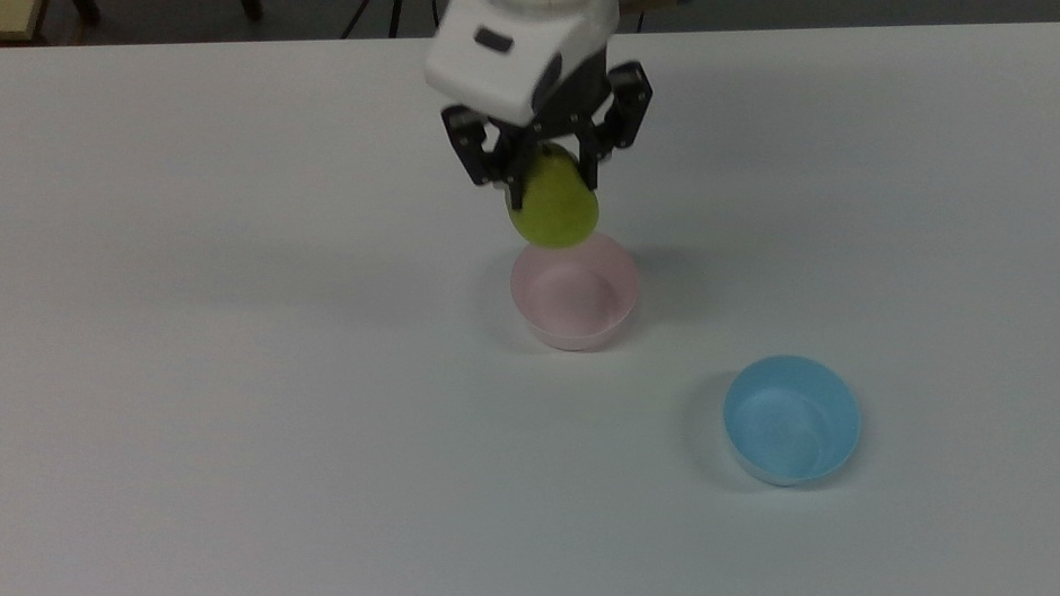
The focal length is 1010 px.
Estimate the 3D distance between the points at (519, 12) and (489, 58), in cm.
2.9
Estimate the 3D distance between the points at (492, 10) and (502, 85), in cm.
4.2
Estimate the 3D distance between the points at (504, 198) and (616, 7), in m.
0.194
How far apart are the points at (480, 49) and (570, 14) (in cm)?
5.2
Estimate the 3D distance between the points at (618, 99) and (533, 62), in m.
0.154
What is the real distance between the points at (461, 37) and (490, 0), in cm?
2.5
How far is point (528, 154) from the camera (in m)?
0.684
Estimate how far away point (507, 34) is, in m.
0.541
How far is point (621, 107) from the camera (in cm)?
69.5
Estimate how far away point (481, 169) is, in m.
0.690
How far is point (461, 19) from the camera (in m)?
0.545
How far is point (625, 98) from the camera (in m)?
0.682
